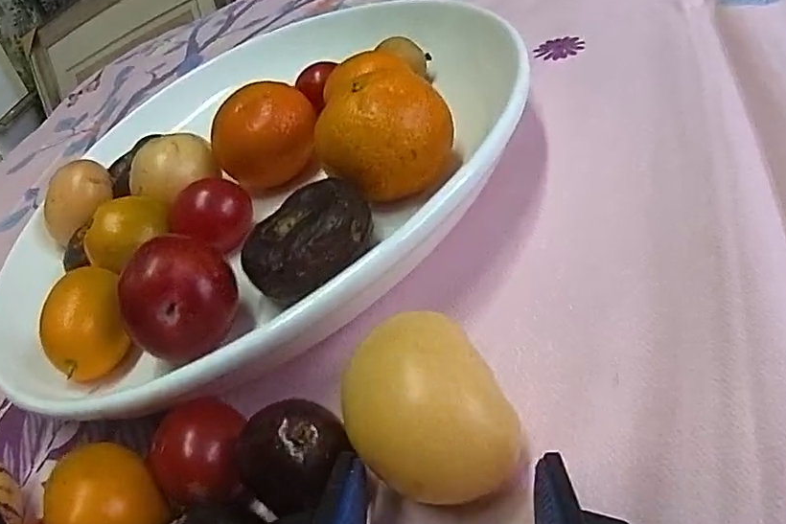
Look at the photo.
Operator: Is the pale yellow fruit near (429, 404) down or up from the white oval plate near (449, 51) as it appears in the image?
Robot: down
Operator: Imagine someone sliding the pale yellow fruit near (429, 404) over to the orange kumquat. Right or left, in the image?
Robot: left
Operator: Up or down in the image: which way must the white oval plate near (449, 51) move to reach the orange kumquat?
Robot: down
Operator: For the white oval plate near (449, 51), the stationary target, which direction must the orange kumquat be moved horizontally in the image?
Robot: right
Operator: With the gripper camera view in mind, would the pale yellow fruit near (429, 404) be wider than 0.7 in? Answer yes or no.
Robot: Yes
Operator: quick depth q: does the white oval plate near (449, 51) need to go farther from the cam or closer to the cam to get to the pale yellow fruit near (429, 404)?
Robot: closer
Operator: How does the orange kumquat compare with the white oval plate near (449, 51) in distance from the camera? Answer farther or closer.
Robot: closer
